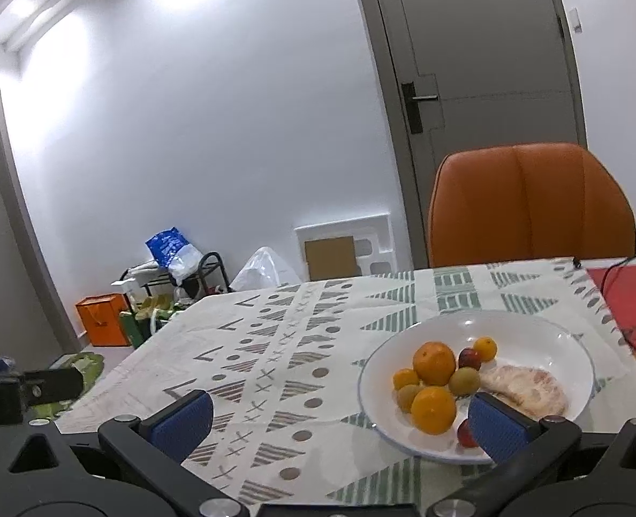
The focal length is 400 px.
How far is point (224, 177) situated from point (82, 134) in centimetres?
109.9

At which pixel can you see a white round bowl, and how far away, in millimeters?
(563, 341), 315 millimeters

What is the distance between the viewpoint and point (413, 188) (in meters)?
1.762

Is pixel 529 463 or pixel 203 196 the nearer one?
pixel 529 463

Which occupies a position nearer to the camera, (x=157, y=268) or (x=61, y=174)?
(x=157, y=268)

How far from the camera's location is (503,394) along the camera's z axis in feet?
1.006

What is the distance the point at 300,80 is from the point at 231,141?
46.1cm

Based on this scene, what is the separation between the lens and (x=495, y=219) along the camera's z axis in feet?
2.592

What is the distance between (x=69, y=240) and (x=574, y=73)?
10.362 ft

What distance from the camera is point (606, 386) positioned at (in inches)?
10.87

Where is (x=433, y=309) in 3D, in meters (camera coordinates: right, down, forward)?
(0.148, 0.064, 0.495)

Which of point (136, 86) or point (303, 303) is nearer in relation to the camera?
point (303, 303)

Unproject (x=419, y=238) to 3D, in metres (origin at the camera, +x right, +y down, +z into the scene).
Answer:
(0.474, -0.097, 1.828)

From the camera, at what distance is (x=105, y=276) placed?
96.98 inches

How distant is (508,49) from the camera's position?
1425 millimetres

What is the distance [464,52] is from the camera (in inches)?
58.60

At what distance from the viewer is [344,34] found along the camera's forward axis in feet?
5.256

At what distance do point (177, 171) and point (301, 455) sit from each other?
6.576 feet
